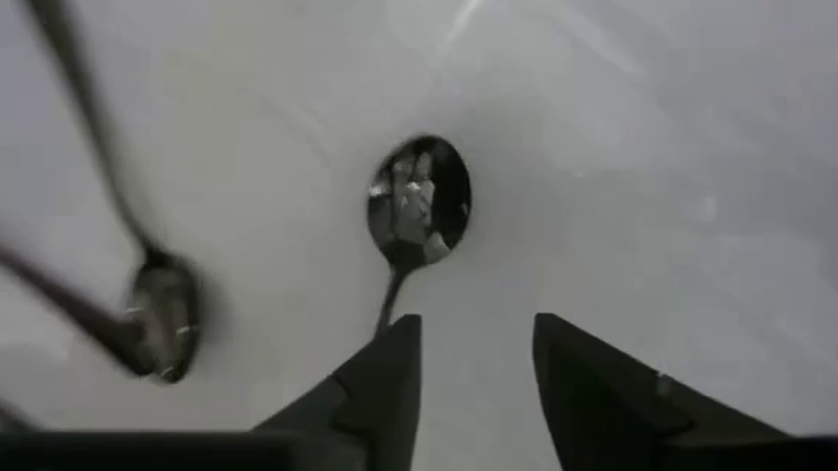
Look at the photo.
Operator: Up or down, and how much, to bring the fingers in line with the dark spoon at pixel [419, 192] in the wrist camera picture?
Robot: Move 13 millimeters up.
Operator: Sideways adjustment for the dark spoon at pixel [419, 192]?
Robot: Maybe 15 millimeters to the left.
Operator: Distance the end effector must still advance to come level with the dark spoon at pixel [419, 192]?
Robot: Around 77 millimeters to go.
